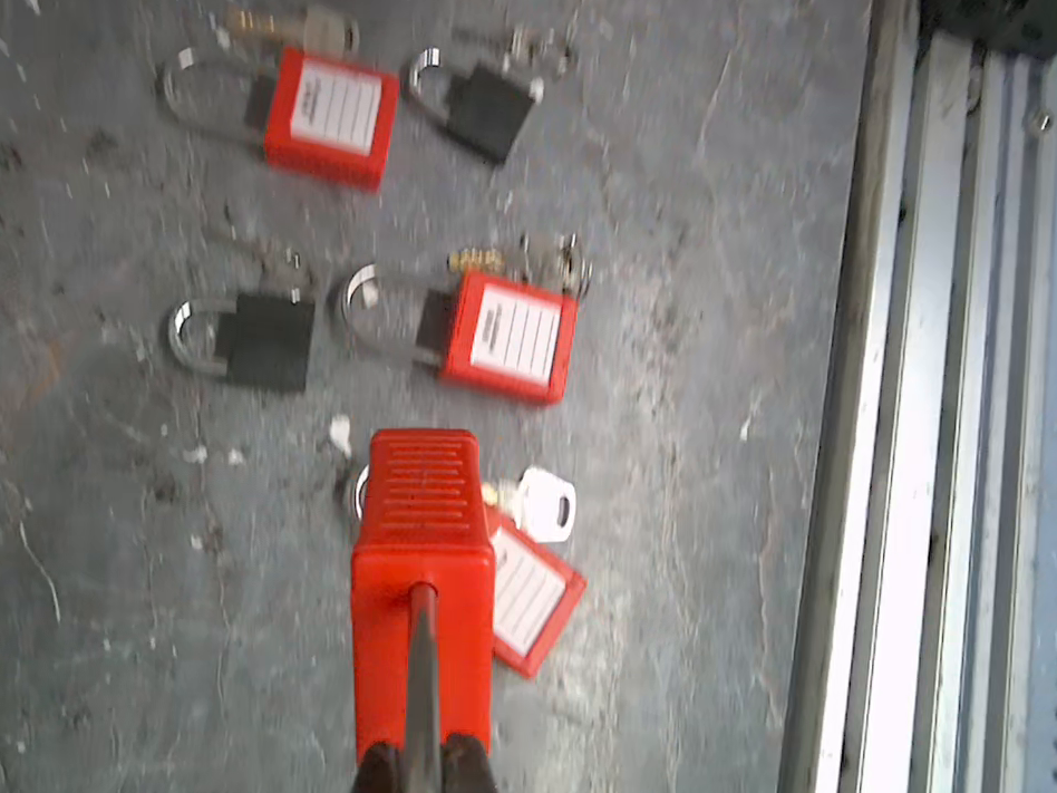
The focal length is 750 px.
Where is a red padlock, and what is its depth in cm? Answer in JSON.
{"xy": [318, 119], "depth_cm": 27.8}
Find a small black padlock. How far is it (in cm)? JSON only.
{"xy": [265, 325], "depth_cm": 26.9}
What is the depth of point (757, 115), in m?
0.34
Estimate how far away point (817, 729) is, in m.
0.29
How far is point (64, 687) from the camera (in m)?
0.25
